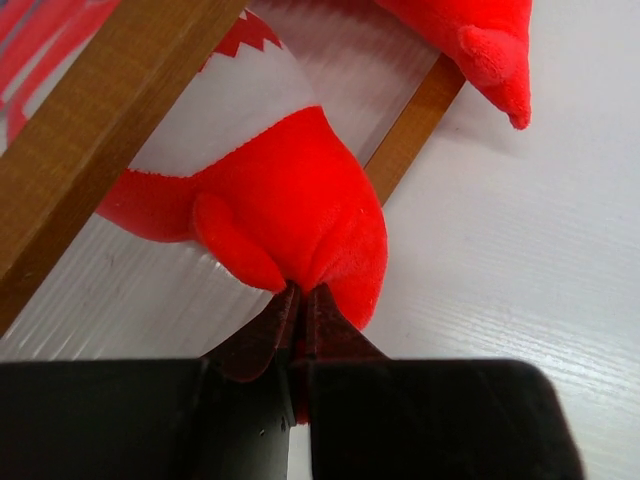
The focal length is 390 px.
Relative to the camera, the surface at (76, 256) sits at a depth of 234 millimetres.
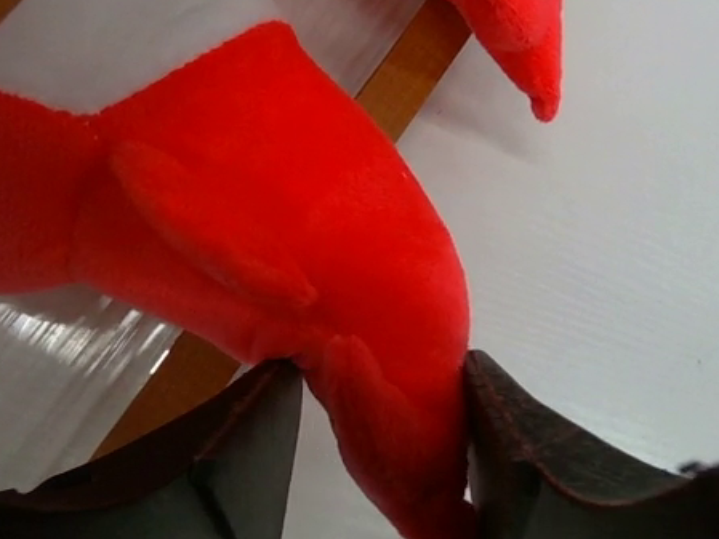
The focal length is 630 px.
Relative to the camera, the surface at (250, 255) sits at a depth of 113 millimetres.
